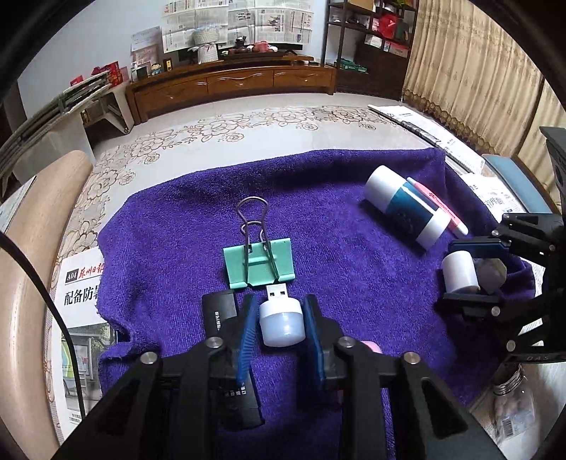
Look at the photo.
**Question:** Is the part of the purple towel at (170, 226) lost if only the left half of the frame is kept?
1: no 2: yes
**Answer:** 1

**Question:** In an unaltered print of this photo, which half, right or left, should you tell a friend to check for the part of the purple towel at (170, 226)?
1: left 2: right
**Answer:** 1

